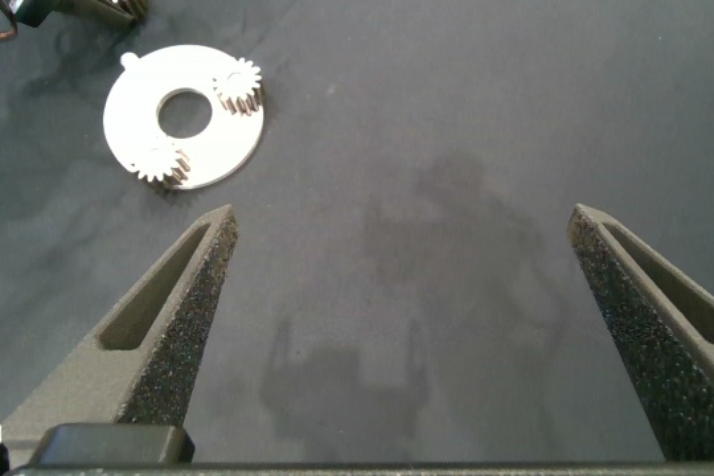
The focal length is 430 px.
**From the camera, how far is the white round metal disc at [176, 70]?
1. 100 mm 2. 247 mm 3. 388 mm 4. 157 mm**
3

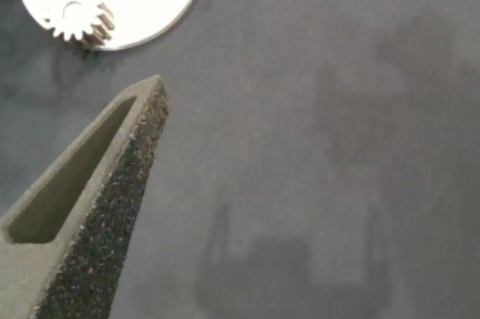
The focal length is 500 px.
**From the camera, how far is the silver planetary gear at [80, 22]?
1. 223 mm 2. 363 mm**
2

